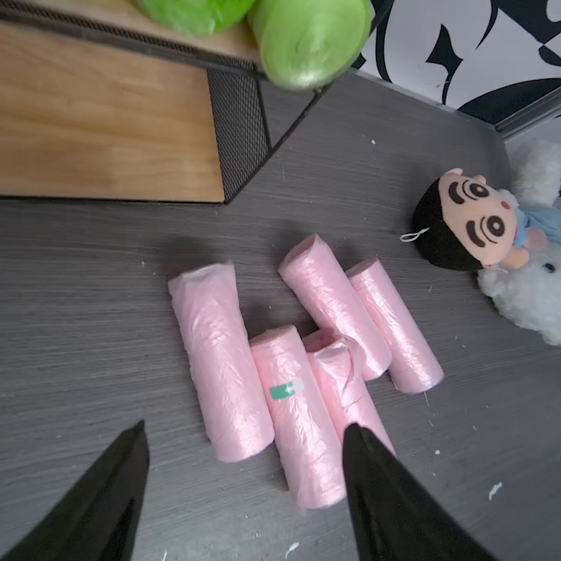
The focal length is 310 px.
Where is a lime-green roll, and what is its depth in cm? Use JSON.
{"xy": [311, 33], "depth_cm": 13.0}
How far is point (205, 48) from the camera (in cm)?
14.5
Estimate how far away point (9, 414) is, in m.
0.21
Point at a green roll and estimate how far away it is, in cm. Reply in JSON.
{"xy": [183, 20], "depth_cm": 12.7}
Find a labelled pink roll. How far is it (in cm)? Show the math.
Position in the image: (201, 289)
Opposite edges: (190, 371), (252, 356)
Size in pixels = √((252 − 190)² + (371 − 356)²) = 64 px
Physical size ≈ 4.9 cm
Depth = focal length × physical size ÷ size in pixels = 310 × 4.9 ÷ 64 = 23.7 cm
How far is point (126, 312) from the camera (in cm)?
25.8
